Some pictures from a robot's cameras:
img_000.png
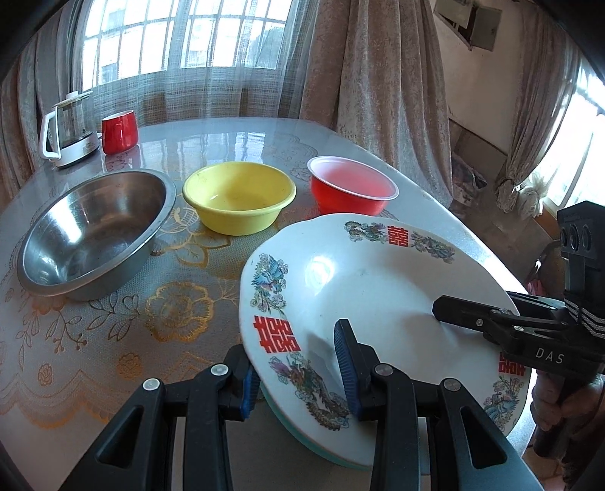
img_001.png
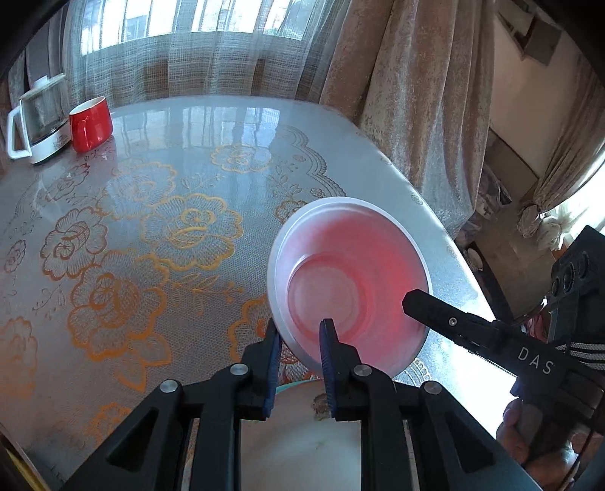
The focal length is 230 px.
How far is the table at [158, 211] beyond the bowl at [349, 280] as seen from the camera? About 3.9 centimeters.
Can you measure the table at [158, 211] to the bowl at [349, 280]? About 21.7 centimeters.
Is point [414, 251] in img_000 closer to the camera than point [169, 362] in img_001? No.
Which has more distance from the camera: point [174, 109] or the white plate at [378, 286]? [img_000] Point [174, 109].
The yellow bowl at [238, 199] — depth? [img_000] About 26.5 centimeters.
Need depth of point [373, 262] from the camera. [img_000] About 18.8 centimeters.
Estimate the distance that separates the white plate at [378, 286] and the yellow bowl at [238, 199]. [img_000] About 18.9 centimeters.
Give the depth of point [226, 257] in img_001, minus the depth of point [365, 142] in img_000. -58.9 centimeters.
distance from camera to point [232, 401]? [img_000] About 6.7 centimeters.
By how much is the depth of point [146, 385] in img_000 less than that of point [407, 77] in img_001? 43.7 centimeters.
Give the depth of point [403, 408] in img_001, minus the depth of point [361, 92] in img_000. -62.0 centimeters.
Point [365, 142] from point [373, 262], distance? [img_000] About 80.6 centimeters.
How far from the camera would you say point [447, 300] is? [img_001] About 26.4 centimeters.
